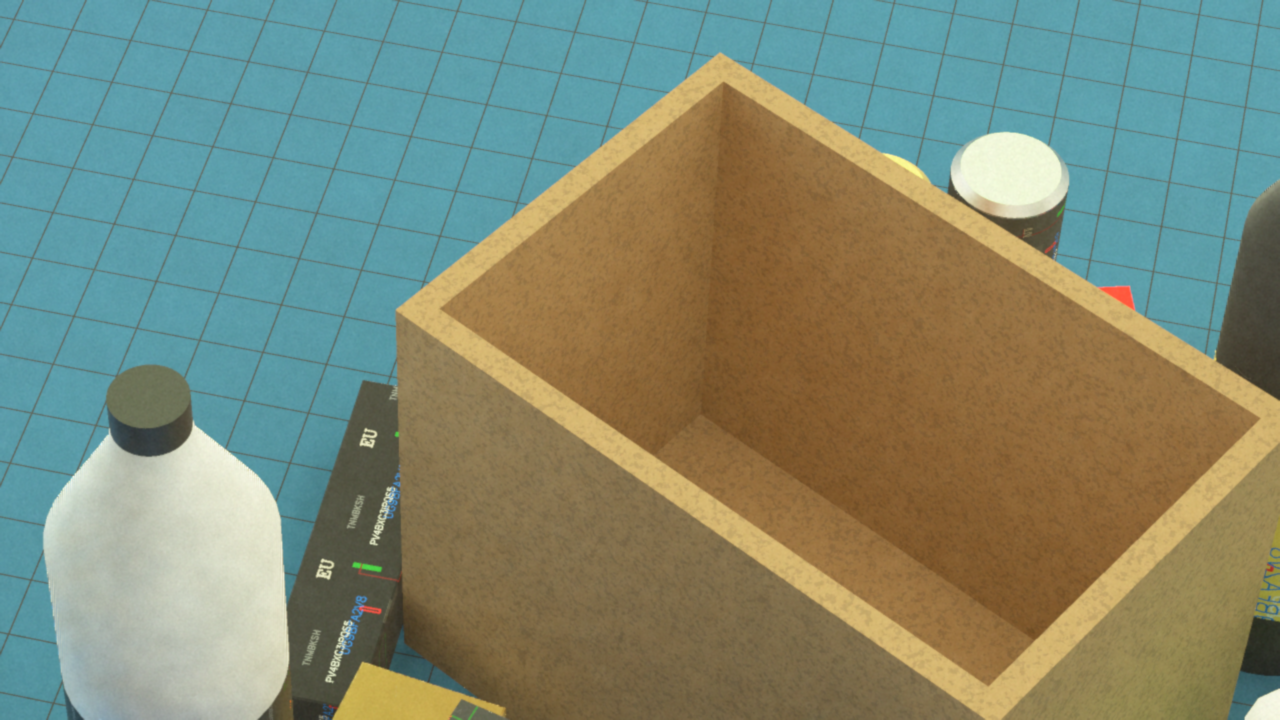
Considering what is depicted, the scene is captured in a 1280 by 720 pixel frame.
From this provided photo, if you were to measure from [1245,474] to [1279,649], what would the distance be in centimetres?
21.8

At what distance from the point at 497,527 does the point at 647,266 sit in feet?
0.491

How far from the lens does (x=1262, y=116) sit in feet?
6.180

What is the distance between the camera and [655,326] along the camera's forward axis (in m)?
1.649

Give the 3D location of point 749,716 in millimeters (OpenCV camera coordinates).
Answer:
(43, 141, 1478)

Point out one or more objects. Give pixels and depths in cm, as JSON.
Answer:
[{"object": "box", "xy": [350, 563], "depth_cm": 162.6}]

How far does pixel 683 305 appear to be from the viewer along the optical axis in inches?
65.37

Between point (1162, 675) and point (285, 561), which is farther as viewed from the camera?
point (285, 561)

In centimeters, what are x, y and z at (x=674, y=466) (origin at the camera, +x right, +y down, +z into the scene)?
(1.6, 4.9, 171.7)

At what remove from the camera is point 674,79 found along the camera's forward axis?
74.31 inches

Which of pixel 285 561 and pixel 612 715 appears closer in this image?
pixel 612 715

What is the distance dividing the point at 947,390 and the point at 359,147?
39.0 cm

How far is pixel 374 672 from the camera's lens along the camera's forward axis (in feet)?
5.071

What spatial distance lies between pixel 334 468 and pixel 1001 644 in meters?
0.306

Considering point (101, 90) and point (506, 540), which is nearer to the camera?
point (506, 540)

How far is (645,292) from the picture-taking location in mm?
1623

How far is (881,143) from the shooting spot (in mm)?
1862

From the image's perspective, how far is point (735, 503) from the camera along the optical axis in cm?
170.3
